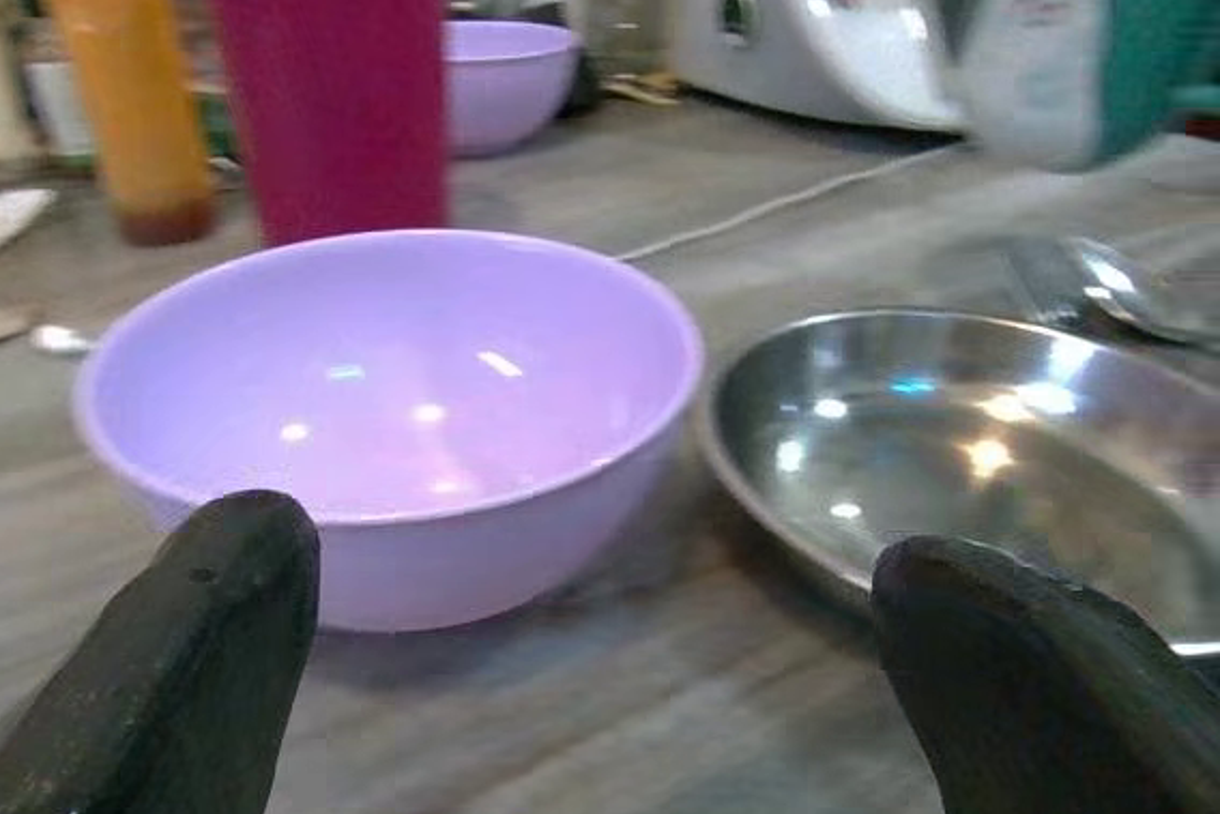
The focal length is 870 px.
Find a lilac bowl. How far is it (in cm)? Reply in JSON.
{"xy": [462, 396], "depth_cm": 25.1}
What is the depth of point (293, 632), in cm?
9.0
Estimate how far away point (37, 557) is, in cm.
23.1
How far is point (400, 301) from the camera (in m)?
0.253
